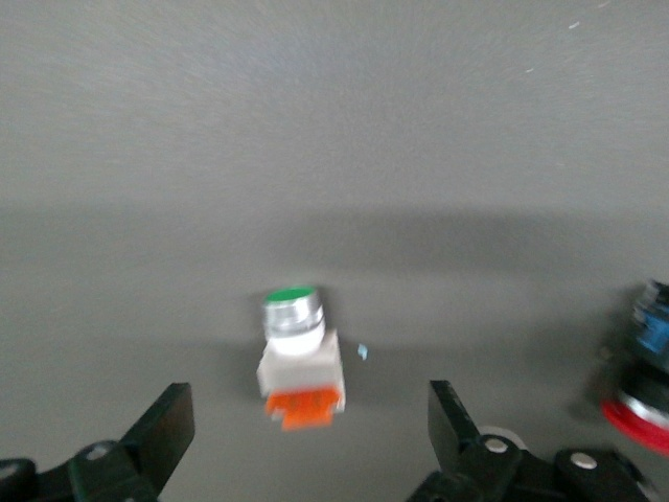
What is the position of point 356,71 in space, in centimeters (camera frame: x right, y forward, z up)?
(0.9, 18.3, 8.3)

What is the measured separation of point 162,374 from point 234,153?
12.7 centimetres

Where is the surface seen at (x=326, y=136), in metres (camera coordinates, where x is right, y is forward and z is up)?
(-0.005, 0.190, 0.056)

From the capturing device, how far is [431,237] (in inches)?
8.00

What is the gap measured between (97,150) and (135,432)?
5.42 inches

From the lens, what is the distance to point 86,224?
0.657ft

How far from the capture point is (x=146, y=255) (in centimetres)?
20.5

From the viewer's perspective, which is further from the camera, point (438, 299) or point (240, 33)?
point (438, 299)

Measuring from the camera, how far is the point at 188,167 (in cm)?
19.4

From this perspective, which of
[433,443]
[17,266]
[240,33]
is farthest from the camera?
[17,266]

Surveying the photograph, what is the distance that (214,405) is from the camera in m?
0.23

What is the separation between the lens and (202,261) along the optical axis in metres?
0.21

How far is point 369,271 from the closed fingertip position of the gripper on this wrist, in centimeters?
7.4

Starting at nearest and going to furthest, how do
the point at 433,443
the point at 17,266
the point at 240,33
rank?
the point at 433,443 → the point at 240,33 → the point at 17,266

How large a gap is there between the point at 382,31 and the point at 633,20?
111 mm

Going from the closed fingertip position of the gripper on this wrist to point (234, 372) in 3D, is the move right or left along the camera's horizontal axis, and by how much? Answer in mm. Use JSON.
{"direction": "left", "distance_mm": 46}

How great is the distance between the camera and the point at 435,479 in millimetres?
86

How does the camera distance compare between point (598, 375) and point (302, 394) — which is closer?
point (302, 394)

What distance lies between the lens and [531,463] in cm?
10.4

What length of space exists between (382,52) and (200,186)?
0.345ft

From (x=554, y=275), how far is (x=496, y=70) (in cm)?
10.6

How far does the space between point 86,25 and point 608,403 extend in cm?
31.6

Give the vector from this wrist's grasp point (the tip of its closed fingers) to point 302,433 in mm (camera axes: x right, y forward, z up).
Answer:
(-10, 68, -40)

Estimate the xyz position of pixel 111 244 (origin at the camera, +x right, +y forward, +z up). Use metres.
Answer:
(-0.114, 0.203, 0.006)

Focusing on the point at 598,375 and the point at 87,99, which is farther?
the point at 598,375

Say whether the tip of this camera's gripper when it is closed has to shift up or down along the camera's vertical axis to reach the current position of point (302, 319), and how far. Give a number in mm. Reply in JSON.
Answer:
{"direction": "up", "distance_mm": 32}

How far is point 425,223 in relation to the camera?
0.660ft
